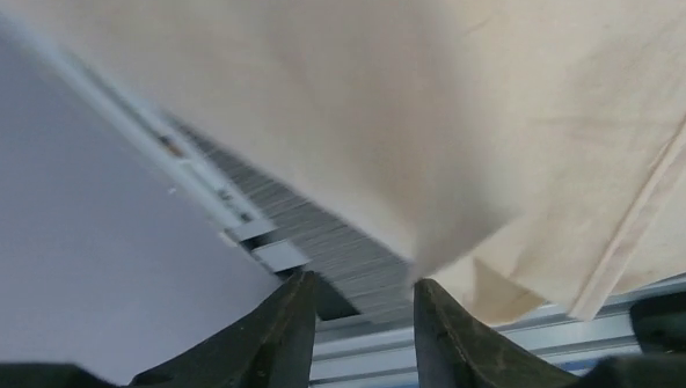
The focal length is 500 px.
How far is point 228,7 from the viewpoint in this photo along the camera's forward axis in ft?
0.500

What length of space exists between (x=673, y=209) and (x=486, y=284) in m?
0.073

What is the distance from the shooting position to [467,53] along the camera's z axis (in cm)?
14.9

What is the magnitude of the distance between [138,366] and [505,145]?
0.652 feet

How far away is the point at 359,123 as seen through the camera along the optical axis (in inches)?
6.57

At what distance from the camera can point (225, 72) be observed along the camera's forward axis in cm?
16.5

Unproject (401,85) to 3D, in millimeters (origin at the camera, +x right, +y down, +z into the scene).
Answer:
(19, -34, 158)

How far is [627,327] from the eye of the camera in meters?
0.234

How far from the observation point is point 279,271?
0.296 metres

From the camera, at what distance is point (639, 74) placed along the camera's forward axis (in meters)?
0.142

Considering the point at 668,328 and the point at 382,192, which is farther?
the point at 668,328

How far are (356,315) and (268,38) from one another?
0.574 feet

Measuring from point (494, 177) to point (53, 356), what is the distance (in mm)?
193

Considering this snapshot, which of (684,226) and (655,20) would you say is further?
(684,226)

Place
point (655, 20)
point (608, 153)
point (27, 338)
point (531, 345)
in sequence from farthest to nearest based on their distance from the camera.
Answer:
point (531, 345)
point (27, 338)
point (608, 153)
point (655, 20)

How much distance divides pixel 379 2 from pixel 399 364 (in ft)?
0.724

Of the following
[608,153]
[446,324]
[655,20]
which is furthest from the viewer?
[608,153]

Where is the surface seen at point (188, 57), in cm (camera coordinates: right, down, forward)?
(-4.9, -4.4, 16.6)

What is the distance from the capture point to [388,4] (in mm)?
144

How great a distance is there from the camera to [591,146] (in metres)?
0.155

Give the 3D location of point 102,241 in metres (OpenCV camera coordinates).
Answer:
(-0.115, 0.023, 0.245)

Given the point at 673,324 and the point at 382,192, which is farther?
the point at 673,324

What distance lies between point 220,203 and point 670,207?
0.201 m
